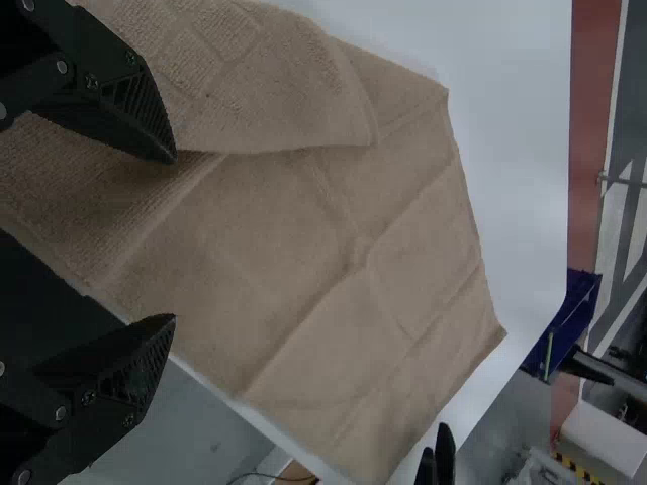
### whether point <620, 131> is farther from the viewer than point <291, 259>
Yes.

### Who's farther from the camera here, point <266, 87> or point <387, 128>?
point <387, 128>

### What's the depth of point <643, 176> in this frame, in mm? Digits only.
3939

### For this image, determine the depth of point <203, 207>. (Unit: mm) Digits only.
269

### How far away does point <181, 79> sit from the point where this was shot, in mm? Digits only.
231

